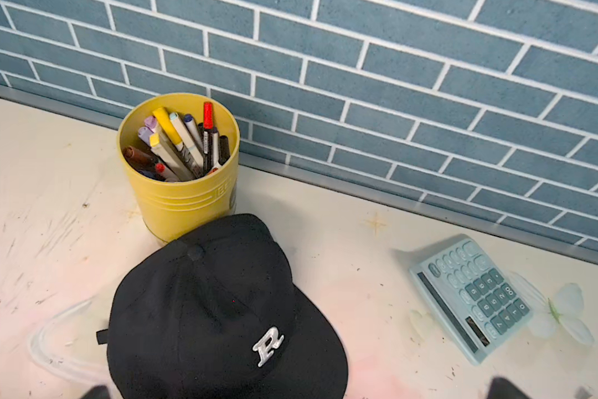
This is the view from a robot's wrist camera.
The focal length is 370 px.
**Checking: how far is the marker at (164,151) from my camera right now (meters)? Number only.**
0.386

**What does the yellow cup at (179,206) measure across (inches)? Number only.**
4.8

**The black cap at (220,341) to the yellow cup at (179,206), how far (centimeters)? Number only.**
12.6

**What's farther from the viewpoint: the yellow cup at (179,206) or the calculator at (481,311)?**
calculator

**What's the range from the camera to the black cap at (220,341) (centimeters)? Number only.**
33.4

